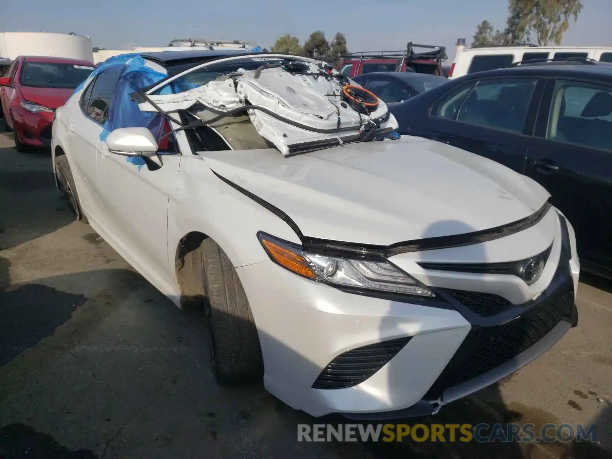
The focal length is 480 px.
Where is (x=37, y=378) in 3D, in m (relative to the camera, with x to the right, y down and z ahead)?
(-1.39, 0.77, 2.51)

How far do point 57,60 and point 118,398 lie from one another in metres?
8.32

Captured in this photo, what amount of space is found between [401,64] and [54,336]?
10.8 meters

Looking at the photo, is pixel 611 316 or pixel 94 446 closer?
pixel 94 446

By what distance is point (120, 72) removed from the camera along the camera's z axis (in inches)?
138

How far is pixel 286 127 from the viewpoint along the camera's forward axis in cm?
265

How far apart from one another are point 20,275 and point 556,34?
1328 inches

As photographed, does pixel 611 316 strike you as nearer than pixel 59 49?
Yes

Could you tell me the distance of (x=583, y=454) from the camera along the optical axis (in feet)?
6.81

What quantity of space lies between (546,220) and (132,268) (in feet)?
9.59

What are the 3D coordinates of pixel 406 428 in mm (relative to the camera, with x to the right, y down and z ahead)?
(461, 909, 2207)

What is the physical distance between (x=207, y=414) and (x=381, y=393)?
0.91 meters

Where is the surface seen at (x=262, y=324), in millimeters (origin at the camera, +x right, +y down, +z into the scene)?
(-181, 393, 1996)

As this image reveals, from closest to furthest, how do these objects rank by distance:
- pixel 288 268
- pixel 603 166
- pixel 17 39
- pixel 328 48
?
pixel 288 268
pixel 603 166
pixel 17 39
pixel 328 48

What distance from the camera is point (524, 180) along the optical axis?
266 cm

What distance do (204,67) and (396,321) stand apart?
1973mm

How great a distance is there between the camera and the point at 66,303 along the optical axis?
3.25 meters

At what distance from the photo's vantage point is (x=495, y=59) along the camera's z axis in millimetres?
8156

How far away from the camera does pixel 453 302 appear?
5.95 ft

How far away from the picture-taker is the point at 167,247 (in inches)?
102

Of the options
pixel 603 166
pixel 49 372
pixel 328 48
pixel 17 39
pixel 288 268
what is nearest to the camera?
pixel 288 268

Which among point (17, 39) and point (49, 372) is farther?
point (17, 39)

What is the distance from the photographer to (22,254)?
4000 millimetres
